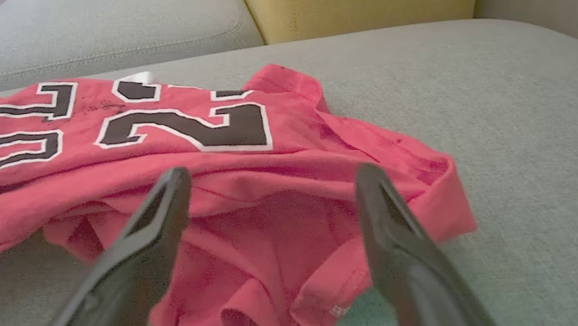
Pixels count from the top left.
Q: How much distance separates the camera from the point at (174, 115)? Tell me briefly.
A: The camera is 20.1 centimetres from the point at (174, 115).
Q: Which object, the point at (577, 137) or the point at (38, 287), has more distance to the camera? Tell me briefly.
A: The point at (577, 137) is the more distant one.
Q: Which is closest to the camera between the point at (391, 230) and the point at (291, 204)? Tell me briefly.
A: The point at (391, 230) is closer to the camera.
Q: Is the point at (470, 1) less than 30 centimetres out from the lens? Write 1 for yes and 0 for no.
A: 0
Q: Report the depth value at the point at (171, 74). Tell me briefly.
A: 39.5 centimetres, roughly.
Q: In the actual world, the point at (577, 137) is how far from the point at (291, 204)? Tell me briefly.
A: Roughly 20.3 centimetres in a straight line.
